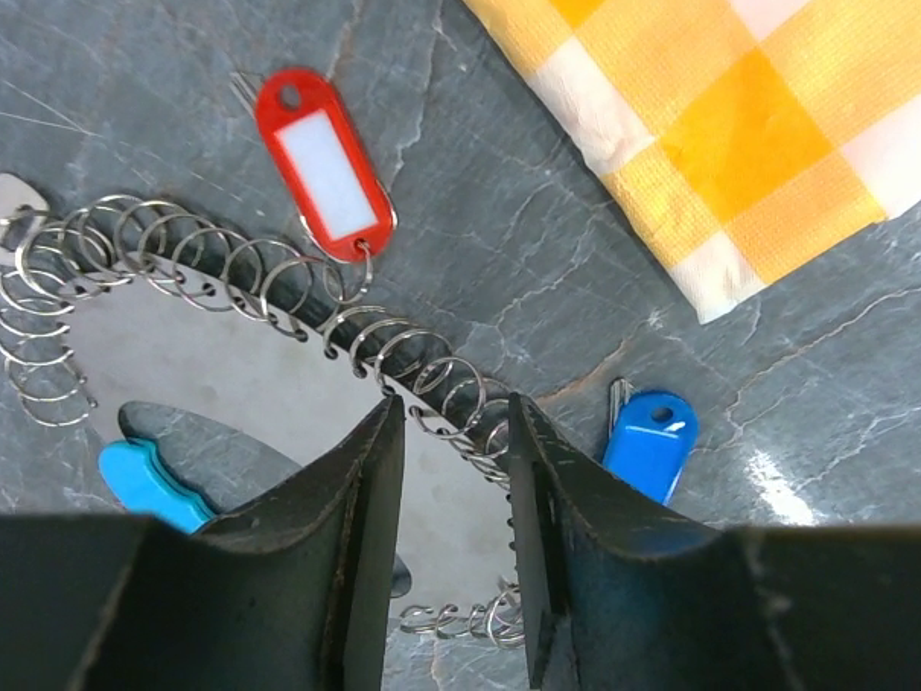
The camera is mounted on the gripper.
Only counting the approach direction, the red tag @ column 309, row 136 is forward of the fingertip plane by 46 millimeters.
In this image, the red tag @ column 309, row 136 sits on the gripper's left.
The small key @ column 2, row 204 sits 145 millimeters from the gripper's fingertips.
